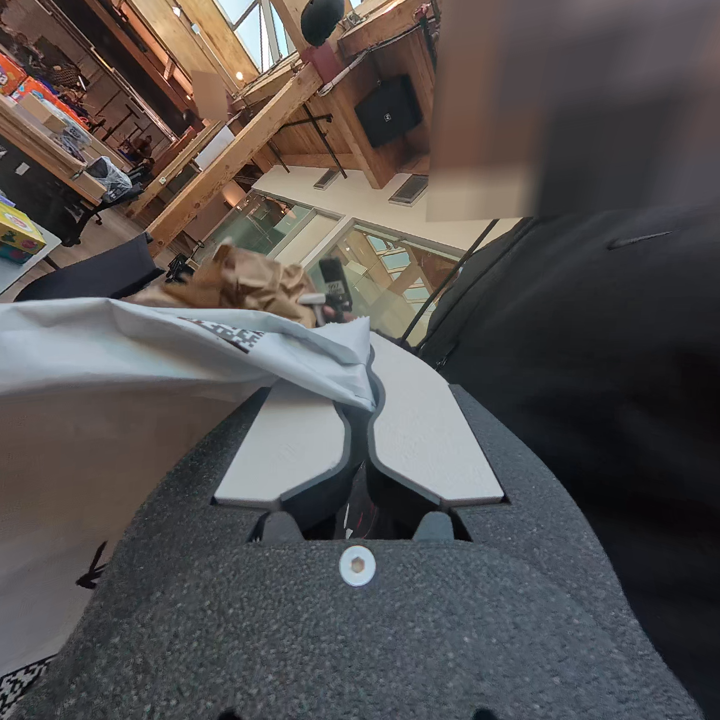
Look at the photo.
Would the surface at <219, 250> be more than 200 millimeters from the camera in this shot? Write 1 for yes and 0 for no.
0
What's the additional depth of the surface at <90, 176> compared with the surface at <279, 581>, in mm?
1888 millimeters.
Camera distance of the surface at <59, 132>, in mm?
1856 millimeters.
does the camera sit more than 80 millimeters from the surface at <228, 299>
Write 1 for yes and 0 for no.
1
